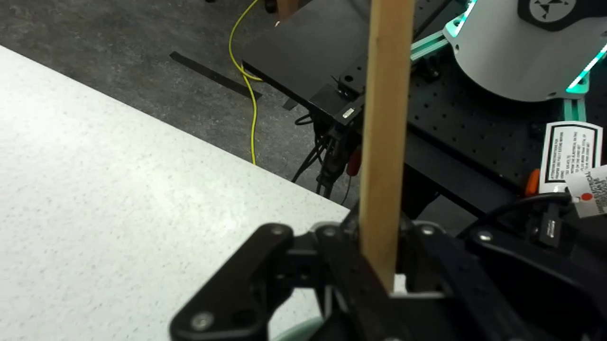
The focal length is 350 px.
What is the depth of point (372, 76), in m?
0.133
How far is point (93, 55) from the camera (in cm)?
151.7
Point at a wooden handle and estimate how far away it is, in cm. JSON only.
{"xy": [390, 26], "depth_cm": 13.0}
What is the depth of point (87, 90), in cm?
34.5
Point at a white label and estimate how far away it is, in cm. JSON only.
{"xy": [574, 138], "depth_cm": 36.6}
